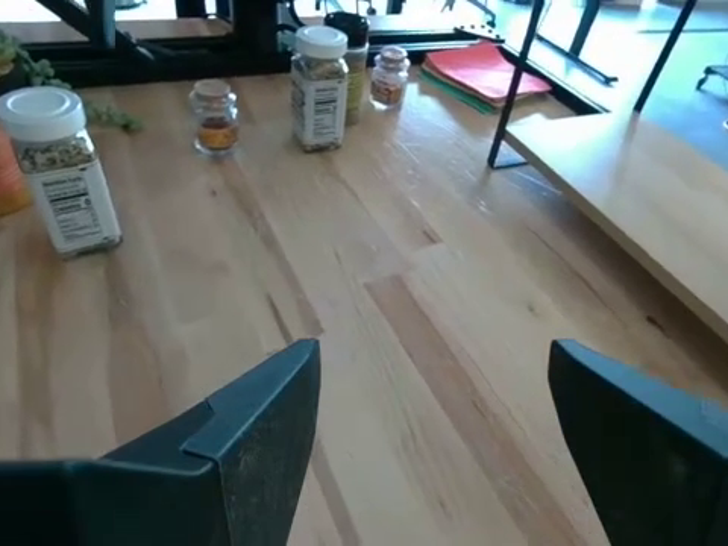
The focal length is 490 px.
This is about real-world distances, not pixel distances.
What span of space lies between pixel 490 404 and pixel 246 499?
267 mm

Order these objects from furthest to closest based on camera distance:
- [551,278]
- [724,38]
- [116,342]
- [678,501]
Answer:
[724,38] > [551,278] > [116,342] > [678,501]

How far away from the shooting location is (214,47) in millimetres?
601

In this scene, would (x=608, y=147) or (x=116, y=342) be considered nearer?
(x=116, y=342)

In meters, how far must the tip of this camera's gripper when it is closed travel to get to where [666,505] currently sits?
0.051

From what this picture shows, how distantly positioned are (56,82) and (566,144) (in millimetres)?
491

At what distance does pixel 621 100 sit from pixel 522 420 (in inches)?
118.04

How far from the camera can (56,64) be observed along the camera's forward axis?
0.524 meters

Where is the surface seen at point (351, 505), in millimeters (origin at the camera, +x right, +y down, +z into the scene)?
(-6, 123, 259)

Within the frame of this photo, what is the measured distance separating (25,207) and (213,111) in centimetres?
16.7

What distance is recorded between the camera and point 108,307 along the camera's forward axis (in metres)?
0.334

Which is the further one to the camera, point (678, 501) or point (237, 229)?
point (237, 229)

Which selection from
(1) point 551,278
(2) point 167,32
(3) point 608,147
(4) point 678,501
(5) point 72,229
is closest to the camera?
(4) point 678,501

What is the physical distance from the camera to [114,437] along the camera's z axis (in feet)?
0.892

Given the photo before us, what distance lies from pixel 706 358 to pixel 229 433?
40.5 cm

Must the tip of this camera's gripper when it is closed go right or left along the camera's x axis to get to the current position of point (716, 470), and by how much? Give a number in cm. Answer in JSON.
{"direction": "right", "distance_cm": 2.6}

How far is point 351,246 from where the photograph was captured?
40.2 cm

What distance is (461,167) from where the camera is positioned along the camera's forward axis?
0.507 metres

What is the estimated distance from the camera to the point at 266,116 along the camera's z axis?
53.7 centimetres

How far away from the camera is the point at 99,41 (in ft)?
1.670

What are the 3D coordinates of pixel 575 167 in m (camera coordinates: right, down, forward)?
(0.197, -0.098, 0.448)

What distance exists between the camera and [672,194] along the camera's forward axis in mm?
433

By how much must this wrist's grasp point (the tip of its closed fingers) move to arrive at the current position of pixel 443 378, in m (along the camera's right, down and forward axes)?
(0.036, 0.050, 0.213)

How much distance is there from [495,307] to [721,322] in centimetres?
15.5

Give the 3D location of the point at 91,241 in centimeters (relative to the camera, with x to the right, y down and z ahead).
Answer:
(-19.1, -2.2, 35.6)

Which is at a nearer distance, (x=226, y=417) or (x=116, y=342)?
(x=226, y=417)

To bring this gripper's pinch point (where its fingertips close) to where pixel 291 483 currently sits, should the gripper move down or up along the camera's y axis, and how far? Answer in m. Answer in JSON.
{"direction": "down", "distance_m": 0.018}
